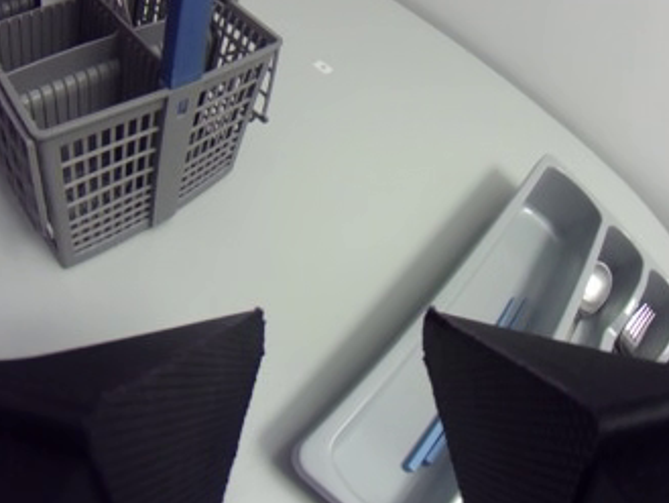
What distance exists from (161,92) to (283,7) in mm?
374

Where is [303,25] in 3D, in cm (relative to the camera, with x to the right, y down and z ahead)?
(-3.6, -25.4, 47.9)

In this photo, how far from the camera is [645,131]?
1.774 ft

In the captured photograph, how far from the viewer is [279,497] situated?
8.85 inches

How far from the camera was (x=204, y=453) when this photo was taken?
0.083m

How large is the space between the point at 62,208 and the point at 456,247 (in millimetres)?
294

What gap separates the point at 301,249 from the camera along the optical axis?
0.319 meters

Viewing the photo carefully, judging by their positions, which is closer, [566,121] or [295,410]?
[295,410]

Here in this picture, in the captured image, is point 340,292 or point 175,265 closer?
point 175,265

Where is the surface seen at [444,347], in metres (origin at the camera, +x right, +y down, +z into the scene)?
(0.025, 0.022, 0.101)

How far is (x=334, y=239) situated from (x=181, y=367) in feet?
0.866

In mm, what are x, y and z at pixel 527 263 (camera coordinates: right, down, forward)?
(175, 14, 395)

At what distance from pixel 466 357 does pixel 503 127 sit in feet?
1.602

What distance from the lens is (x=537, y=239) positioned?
42.0 cm

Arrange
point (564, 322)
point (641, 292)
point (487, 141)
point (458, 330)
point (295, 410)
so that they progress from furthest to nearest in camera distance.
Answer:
point (487, 141), point (641, 292), point (564, 322), point (295, 410), point (458, 330)

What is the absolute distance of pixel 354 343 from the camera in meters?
0.294

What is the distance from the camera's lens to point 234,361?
3.96 inches

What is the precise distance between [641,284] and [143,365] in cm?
42.8

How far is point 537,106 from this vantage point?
0.589 m

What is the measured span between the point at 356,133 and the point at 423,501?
1.003ft

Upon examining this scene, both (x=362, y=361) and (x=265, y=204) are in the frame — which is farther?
(x=265, y=204)

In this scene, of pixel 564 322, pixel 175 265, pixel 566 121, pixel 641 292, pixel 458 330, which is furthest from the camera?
pixel 566 121

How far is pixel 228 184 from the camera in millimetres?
325
